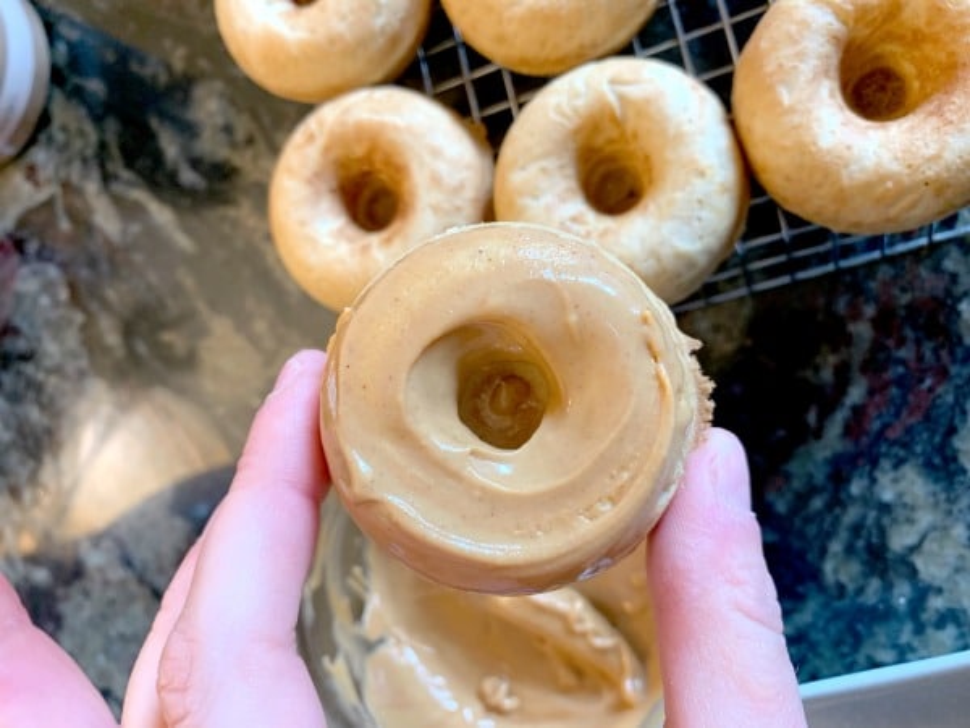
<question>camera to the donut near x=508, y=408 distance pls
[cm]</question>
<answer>Roughly 29.4 centimeters.</answer>
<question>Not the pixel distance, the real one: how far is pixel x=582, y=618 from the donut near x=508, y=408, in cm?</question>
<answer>Roughly 6.8 centimeters.</answer>
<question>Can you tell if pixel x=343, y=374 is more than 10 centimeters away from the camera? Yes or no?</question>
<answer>Yes.</answer>
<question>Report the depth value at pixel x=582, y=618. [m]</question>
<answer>Roughly 0.337 meters.</answer>
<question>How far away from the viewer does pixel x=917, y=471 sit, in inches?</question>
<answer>Roughly 15.0 inches.</answer>
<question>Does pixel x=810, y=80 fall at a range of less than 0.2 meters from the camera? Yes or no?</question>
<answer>No.</answer>
